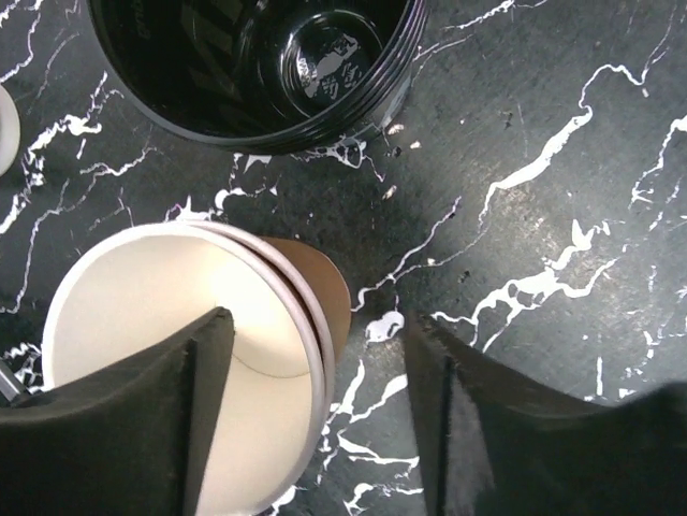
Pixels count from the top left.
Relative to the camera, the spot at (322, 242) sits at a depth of 22.6 centimetres.
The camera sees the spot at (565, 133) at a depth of 19.9 centimetres.
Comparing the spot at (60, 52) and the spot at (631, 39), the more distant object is the spot at (60, 52).
